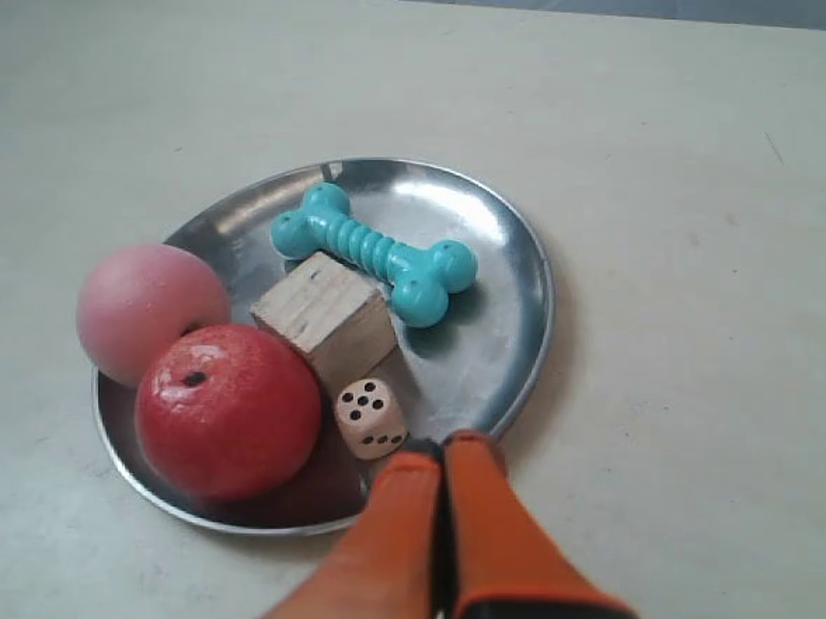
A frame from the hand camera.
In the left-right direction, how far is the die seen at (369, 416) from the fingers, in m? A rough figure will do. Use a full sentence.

Centering the tool tip on the die seen at (369, 416) calls for a sideways translation of 0.03 meters to the left.

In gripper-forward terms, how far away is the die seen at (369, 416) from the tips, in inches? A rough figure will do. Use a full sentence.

To be level with the die seen at (369, 416), the gripper must still advance 7 inches.

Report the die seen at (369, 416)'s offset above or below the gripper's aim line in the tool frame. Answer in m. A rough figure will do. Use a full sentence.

The up/down move of the end effector in its own frame that lines it up with the die seen at (369, 416) is 0.09 meters down.

